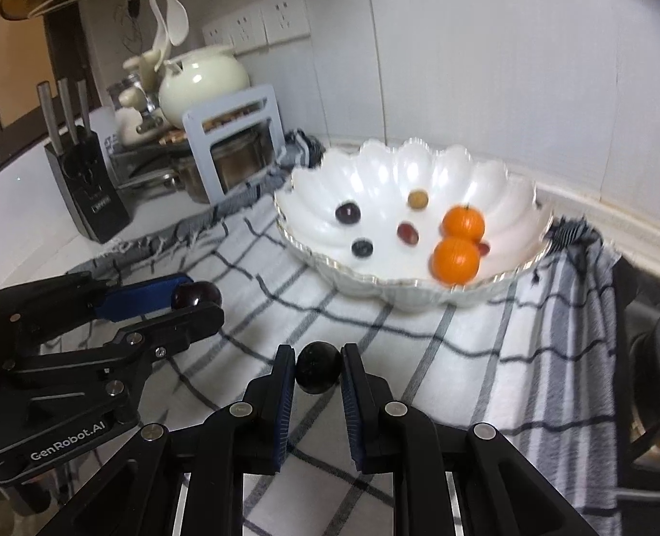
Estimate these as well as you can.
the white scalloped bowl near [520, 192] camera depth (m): 0.28
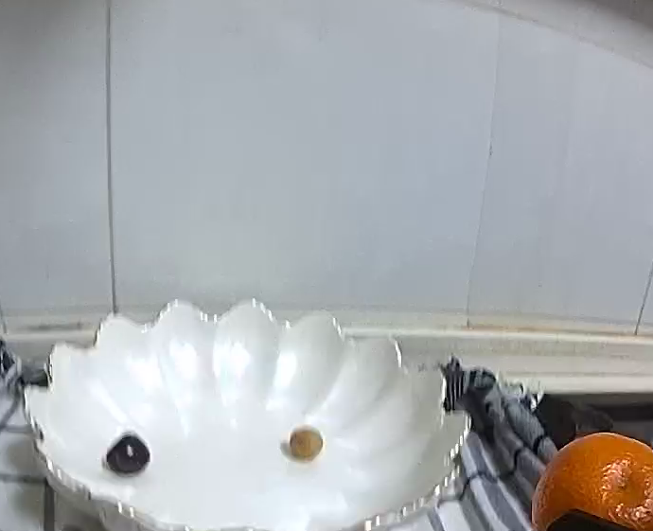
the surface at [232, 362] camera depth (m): 0.47
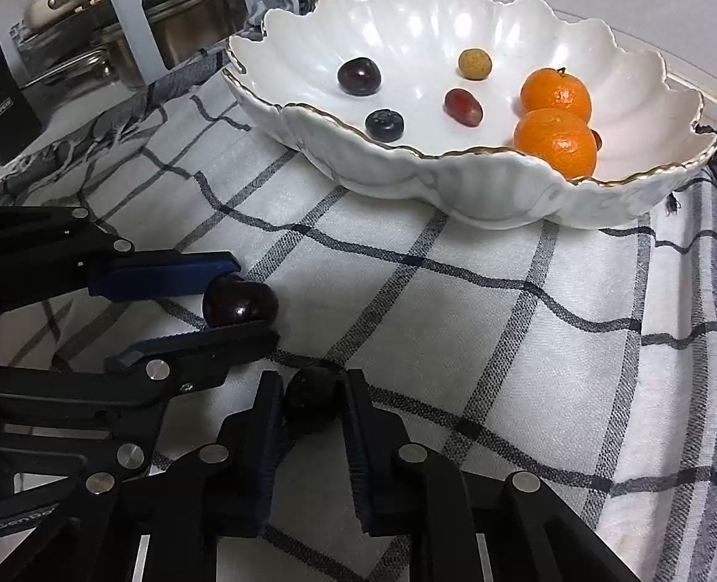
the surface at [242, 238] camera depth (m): 0.18
